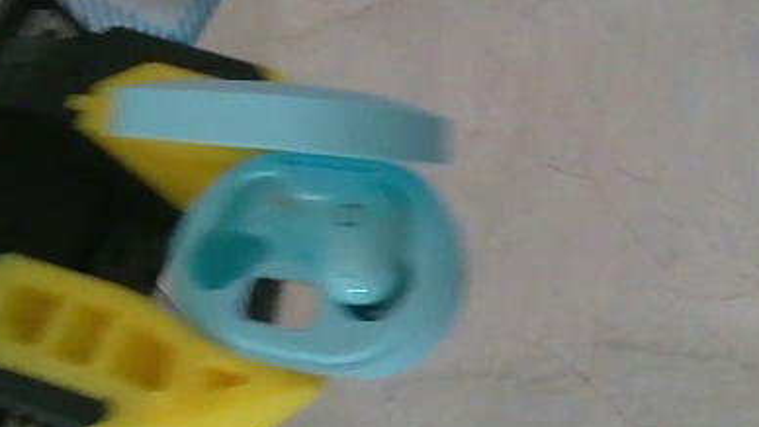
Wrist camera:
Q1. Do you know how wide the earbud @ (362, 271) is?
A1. The earbud @ (362, 271): about 1.3 centimeters.

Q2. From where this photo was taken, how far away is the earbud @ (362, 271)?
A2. Close to 12.7 centimeters.

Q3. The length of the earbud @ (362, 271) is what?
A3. It's about 1.8 centimeters long.

